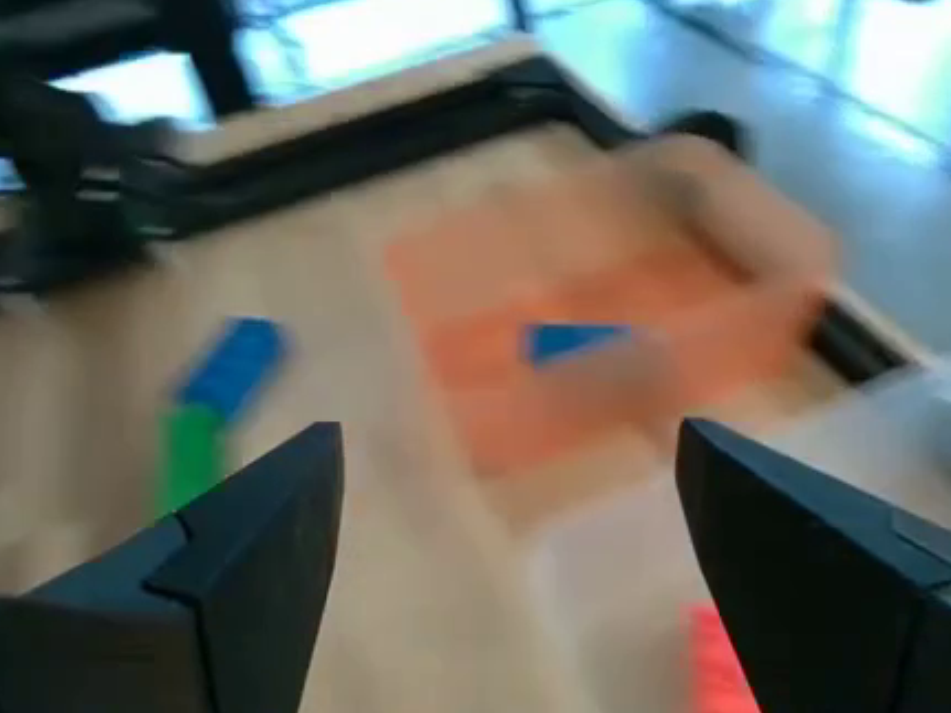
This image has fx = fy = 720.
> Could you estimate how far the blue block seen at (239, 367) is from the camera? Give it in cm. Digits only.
37.9
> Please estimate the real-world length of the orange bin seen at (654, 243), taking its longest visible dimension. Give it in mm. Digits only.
199
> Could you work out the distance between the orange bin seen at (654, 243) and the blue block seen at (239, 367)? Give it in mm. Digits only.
243
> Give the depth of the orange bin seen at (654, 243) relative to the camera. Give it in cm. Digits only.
41.5
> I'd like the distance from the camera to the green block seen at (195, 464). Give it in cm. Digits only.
32.2
